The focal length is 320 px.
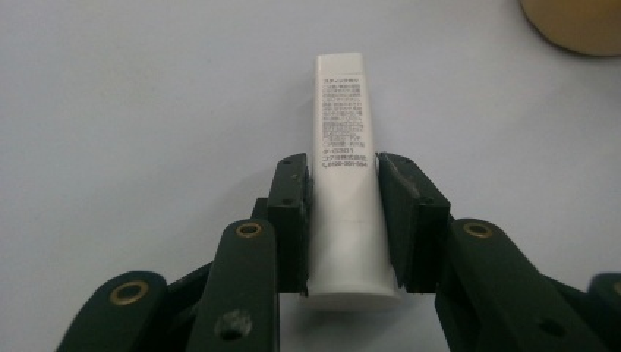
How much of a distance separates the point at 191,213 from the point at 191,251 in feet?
0.05

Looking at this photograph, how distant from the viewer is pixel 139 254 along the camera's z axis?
0.10 metres

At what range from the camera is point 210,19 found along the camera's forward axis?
16.6 cm

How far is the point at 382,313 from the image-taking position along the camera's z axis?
0.310 ft

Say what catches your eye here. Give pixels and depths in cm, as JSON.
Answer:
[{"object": "white tube", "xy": [344, 167], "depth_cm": 8.6}]

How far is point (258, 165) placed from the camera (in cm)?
12.1

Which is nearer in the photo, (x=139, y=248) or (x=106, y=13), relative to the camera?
(x=139, y=248)

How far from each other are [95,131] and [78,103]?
0.067ft

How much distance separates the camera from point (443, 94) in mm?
137

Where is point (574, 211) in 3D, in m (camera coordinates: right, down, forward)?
(0.092, 0.012, 0.110)

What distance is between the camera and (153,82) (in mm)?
144

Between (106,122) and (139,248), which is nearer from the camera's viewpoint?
(139,248)

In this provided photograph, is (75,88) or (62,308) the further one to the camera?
(75,88)

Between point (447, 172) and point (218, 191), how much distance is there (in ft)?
0.28

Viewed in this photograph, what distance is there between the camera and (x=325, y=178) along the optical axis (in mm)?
85

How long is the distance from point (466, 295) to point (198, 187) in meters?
0.09

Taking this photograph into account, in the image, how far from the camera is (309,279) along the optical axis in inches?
3.04

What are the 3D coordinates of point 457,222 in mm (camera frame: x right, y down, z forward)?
(33, 10, 70)
